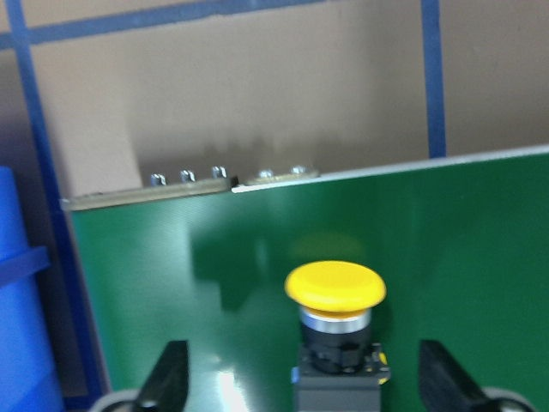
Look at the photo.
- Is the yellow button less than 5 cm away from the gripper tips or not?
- Yep
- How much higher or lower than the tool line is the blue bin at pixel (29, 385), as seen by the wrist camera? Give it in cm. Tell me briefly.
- The blue bin is 6.2 cm down.
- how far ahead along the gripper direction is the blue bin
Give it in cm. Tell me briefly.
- 7.6 cm in the pointing direction.
